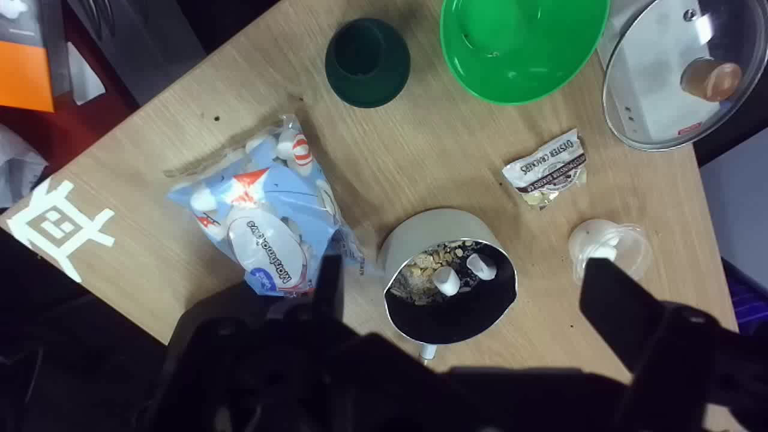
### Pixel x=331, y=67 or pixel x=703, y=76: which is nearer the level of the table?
pixel x=331, y=67

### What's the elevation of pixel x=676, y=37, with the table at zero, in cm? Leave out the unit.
6.5

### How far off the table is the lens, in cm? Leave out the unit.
47.8

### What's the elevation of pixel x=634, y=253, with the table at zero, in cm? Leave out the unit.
4.9

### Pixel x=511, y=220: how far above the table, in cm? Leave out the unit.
0.0

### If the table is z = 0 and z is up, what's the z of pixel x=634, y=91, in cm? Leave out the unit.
5.7

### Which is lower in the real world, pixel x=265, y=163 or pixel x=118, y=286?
pixel x=118, y=286

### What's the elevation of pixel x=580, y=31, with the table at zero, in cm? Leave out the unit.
6.0

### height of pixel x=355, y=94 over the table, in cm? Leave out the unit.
5.8

